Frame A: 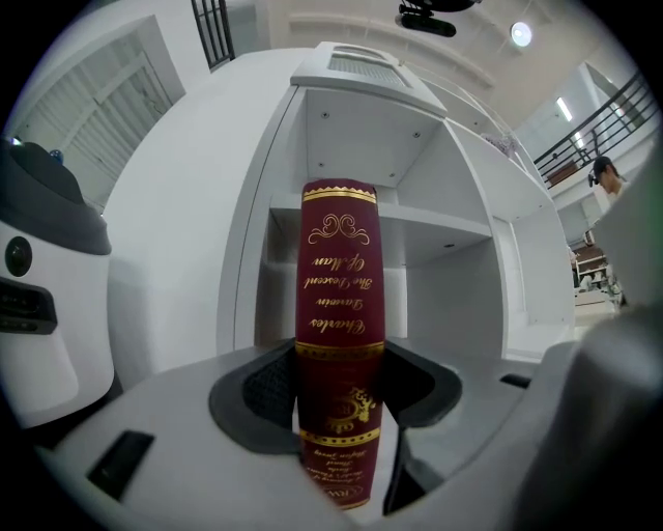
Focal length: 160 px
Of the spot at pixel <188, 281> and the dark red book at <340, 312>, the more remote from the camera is the spot at pixel <188, 281>.
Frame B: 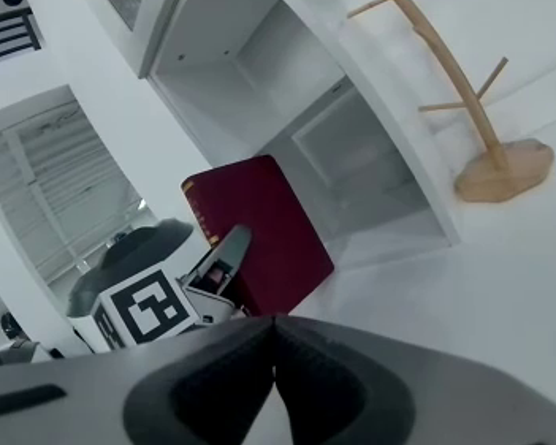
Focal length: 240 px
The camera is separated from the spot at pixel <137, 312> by 17.7 centimeters.
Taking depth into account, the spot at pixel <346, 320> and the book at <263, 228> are 16.2 centimeters apart.
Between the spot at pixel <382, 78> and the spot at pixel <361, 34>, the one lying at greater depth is the spot at pixel <361, 34>.
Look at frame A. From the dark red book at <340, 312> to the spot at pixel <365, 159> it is 36.6 centimeters.
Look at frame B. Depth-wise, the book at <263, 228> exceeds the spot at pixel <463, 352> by 16.7 centimeters.
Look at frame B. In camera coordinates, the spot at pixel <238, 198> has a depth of 31.8 centimeters.
